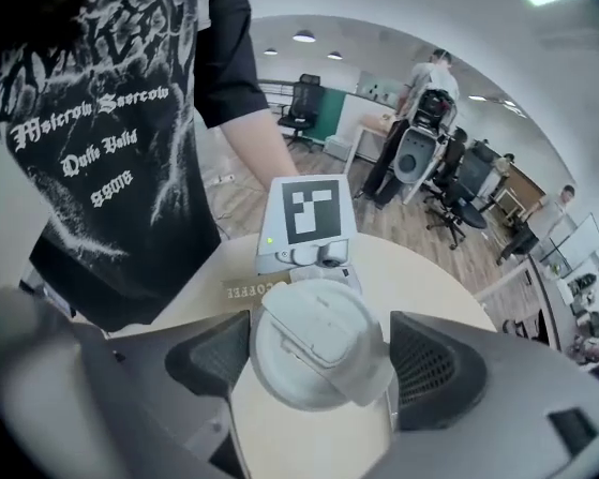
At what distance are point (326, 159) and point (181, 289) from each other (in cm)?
255.0

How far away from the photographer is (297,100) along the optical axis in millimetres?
2054

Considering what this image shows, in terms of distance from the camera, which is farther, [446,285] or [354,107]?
[354,107]

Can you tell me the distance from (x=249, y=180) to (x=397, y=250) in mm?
1794

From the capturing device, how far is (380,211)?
5.634 feet

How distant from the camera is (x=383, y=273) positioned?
343mm

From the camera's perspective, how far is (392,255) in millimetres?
379

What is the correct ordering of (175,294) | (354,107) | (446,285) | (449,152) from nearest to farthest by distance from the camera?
1. (175,294)
2. (446,285)
3. (449,152)
4. (354,107)

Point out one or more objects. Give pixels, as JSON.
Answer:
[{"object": "lid", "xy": [315, 345]}]

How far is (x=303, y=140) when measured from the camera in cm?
264.9

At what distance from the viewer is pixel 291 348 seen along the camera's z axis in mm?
72

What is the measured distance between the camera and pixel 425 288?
325 mm

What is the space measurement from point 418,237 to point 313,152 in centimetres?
200.9

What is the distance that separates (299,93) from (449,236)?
3.041 metres

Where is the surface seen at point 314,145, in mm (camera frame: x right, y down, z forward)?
(243, -1693, 2625)

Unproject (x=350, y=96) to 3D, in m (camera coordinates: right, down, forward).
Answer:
(0.749, -2.222, 1.913)

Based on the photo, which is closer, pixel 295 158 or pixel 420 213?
pixel 420 213

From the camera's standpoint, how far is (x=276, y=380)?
0.067 metres
